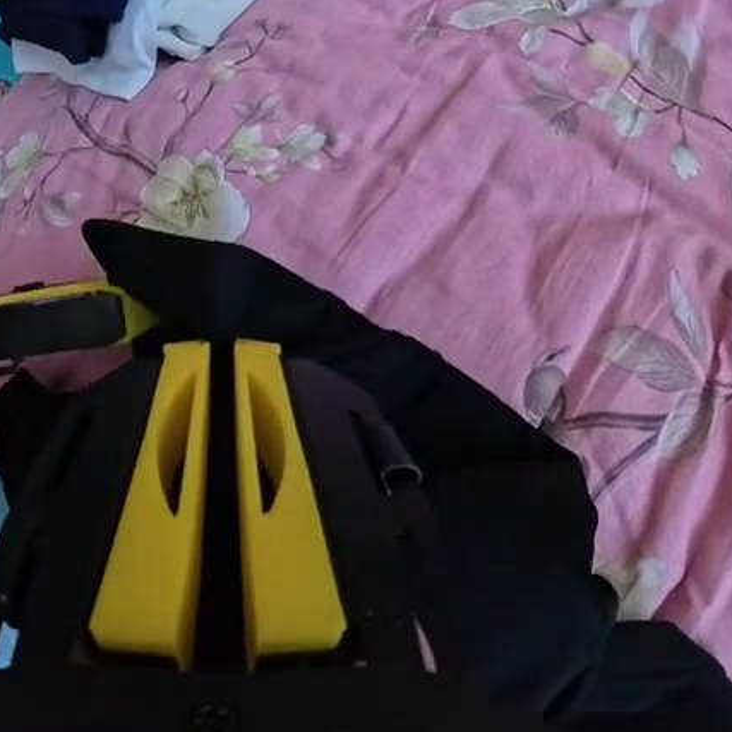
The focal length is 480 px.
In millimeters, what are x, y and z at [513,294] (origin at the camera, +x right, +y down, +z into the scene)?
(79, -37, 254)

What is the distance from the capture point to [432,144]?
0.293 metres

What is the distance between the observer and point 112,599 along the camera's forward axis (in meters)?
0.057

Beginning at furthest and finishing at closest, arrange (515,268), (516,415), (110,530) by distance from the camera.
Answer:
(515,268), (516,415), (110,530)

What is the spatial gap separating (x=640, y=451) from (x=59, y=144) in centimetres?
51.6

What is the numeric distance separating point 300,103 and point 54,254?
0.234 meters

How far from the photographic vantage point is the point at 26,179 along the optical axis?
36.9 cm

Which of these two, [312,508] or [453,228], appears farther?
[453,228]

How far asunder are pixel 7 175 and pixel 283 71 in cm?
31.4

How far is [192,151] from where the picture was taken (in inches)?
12.69

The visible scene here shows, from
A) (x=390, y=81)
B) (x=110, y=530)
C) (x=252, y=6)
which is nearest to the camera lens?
(x=110, y=530)

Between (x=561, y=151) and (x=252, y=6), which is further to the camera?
(x=252, y=6)

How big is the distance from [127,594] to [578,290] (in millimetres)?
250

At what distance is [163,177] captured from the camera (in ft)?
1.050

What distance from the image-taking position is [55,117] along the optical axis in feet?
1.276

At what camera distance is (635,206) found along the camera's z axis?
0.259 meters

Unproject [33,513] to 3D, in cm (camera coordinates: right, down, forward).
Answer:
(-5.2, 2.5, 6.3)

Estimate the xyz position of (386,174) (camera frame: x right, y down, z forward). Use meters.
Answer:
(0.017, -0.118, 0.290)

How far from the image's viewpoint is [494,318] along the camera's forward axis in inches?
9.89

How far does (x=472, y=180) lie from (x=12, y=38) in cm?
52.8

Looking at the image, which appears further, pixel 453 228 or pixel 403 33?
pixel 403 33

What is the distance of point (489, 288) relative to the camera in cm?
25.7

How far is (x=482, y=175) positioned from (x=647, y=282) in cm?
11.2
